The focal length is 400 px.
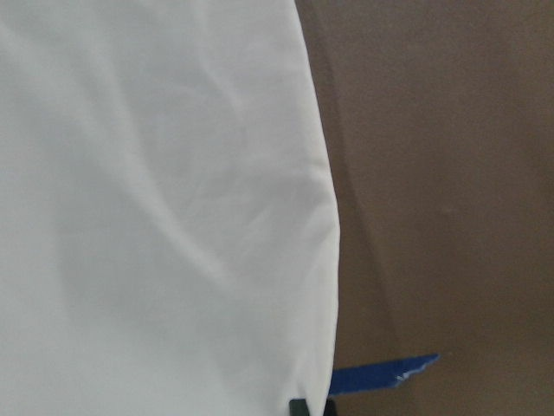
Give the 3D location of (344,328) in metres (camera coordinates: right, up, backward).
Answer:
(0.026, -0.049, -0.160)

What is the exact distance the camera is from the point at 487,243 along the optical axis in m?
0.16

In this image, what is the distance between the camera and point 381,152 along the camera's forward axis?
0.16m

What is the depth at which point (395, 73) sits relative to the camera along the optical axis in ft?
0.53

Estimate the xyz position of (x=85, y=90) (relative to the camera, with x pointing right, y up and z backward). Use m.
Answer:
(-0.081, 0.049, -0.169)

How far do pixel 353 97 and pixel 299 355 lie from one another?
10.5 cm

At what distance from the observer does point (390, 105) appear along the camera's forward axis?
160 millimetres

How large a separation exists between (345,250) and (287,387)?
0.191 ft

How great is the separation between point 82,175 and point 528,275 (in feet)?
0.60

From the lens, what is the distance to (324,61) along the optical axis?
0.535ft

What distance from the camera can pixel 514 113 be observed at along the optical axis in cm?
15.7

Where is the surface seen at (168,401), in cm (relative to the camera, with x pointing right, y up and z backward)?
(-4.5, -7.9, -16.3)

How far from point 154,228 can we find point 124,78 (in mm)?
64

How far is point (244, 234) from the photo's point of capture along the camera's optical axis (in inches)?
6.37

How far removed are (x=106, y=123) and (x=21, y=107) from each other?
0.129 ft

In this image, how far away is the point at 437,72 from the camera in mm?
159

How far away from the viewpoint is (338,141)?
162 millimetres

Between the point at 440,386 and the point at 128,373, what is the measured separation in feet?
0.41
